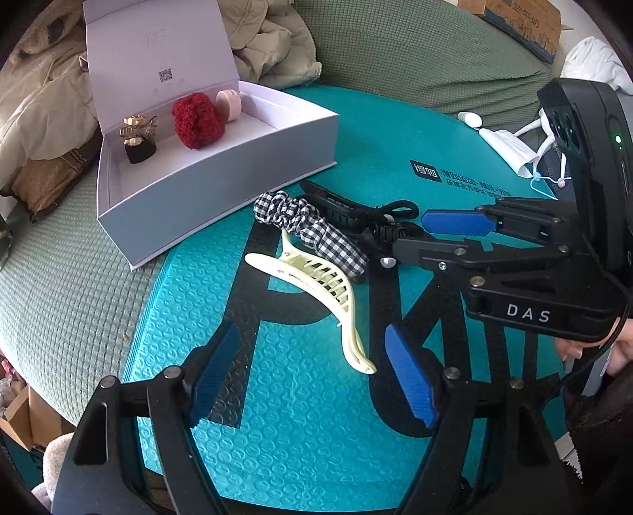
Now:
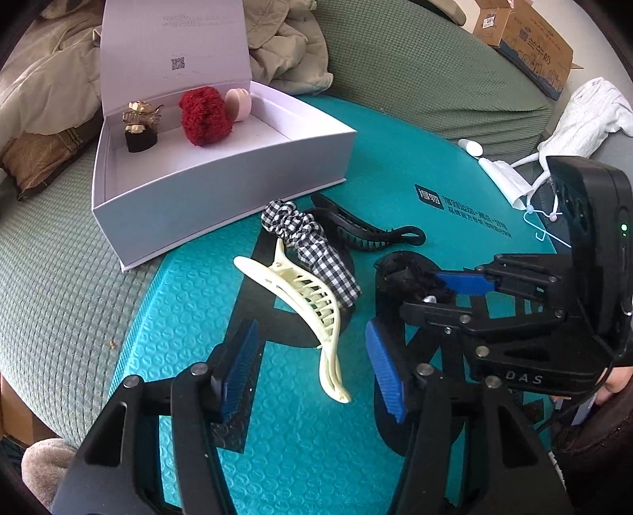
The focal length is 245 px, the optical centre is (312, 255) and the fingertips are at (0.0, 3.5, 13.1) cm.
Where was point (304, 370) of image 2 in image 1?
[297, 347]
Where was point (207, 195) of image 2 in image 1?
[199, 191]
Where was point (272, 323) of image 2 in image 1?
[266, 303]
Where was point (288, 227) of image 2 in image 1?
[286, 213]
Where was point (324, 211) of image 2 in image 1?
[312, 196]
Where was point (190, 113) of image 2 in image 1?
[181, 120]
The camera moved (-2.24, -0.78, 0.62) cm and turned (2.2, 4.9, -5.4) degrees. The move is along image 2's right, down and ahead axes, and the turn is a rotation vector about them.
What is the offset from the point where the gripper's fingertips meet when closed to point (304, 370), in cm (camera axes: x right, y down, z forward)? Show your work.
Same point in image 1: (297, 347)
Lens distortion: small
With the camera's turn undone = (297, 347) rotated by (-2.2, -4.9, 5.4) degrees = (266, 356)
Shift in x = 266 - 304 = -38 px
Pixels from centre = 266 - 312 = -46 px
Depth = (focal length × move right - pixels from centre × move ahead) / shift = (245 × (-2.24) - (-46) × 0.62) / (-38) = (-548.8 - (-28.52)) / (-38) = -520.28 / (-38) = 13.7 cm
Right of the camera ≈ -0.5 cm
Down from the camera ≈ 7.0 cm
Offset = (right, down, depth) - fingertips = (-0.5, 7.0, 13.7) - (0.0, 3.5, 13.1) = (-0.5, 3.5, 0.6) cm
Is that point where the fingertips would close? no
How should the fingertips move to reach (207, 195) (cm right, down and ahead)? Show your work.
Same point in image 1: (199, 191)
Lens distortion: too large to triangulate
Estimated depth ≈ 15.5 cm
Right of the camera ≈ -7.3 cm
Down from the camera ≈ -4.2 cm
Offset = (right, down, depth) - fingertips = (-7.3, -4.2, 15.5) - (0.0, 3.5, 13.1) = (-7.3, -7.7, 2.4) cm
Is that point where the fingertips would close? no
